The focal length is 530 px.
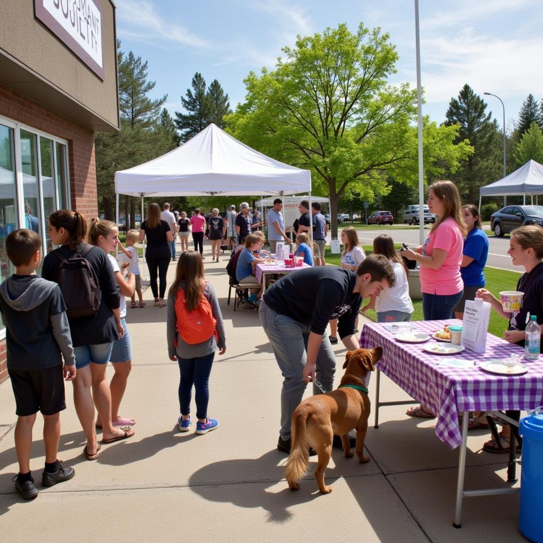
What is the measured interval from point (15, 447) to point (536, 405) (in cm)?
371

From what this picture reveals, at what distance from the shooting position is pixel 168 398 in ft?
17.3

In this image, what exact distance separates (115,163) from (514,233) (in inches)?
1264

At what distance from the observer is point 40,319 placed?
325 cm

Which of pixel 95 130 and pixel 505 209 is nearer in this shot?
pixel 95 130

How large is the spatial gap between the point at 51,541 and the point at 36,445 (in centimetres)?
142

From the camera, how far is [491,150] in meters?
61.6

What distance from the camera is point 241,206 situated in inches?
708

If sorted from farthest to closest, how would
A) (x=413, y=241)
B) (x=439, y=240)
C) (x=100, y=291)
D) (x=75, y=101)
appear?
(x=413, y=241), (x=75, y=101), (x=439, y=240), (x=100, y=291)

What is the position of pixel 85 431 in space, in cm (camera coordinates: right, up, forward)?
(-135, -116, 387)

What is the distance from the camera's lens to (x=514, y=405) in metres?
3.00

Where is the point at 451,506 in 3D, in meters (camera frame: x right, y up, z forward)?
(1.10, -1.44, 3.24)

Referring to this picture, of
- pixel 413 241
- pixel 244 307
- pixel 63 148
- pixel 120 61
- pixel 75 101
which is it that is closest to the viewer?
pixel 75 101

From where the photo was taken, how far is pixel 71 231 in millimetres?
3688

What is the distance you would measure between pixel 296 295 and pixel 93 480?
189cm

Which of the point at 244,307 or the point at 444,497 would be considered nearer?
the point at 444,497

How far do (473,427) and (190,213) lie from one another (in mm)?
67980

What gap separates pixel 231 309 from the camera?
10.3 meters

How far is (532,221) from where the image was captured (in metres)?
25.1

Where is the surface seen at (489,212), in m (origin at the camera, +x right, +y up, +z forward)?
(21.82, 5.93, 53.22)

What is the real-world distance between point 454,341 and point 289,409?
1272 mm

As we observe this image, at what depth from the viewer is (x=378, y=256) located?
350 centimetres

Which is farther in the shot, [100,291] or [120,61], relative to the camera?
[120,61]
